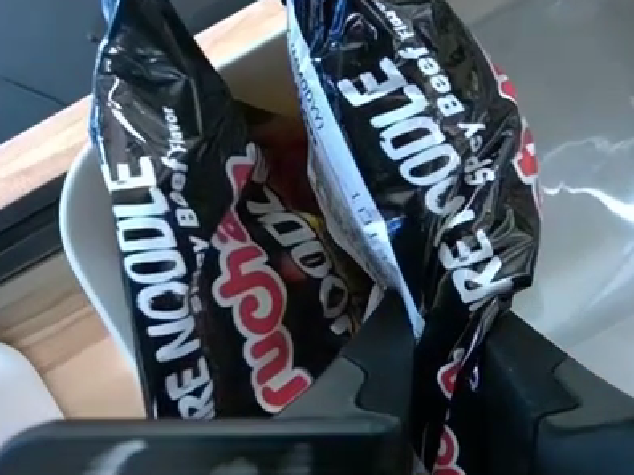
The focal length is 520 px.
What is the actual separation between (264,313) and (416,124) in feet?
0.164

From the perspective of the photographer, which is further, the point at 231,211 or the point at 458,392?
the point at 231,211

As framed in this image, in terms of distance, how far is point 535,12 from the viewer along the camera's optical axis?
170mm

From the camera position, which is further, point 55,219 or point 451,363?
point 55,219

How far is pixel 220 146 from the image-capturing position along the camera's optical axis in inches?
4.24

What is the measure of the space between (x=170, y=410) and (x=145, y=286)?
2.2 cm

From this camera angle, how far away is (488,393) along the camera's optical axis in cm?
7.9

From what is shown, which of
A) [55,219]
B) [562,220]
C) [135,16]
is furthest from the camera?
[55,219]

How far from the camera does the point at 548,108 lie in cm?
17.4

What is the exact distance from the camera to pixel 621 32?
0.547 feet

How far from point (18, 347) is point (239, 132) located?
15.0 centimetres

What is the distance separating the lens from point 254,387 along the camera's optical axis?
0.349ft

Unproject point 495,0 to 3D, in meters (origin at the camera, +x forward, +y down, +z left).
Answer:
(0.168, -0.081, -0.060)

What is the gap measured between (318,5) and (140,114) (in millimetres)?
38

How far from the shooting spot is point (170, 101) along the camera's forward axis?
0.336 ft

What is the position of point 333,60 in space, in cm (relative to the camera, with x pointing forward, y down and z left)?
(8.7, -3.0, -0.3)

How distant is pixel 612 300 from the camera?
177mm

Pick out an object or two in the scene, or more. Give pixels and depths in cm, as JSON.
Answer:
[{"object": "black packet", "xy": [413, 159], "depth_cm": 8.4}]
